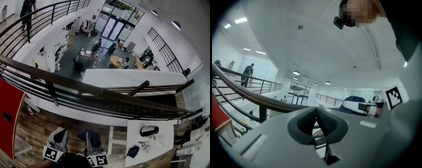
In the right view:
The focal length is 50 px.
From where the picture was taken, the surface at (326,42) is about 1.83 m away.
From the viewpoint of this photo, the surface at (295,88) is 6.86 m away.
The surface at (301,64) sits 4.15 m from the camera.
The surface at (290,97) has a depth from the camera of 6.44 m.
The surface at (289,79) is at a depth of 6.22 m.
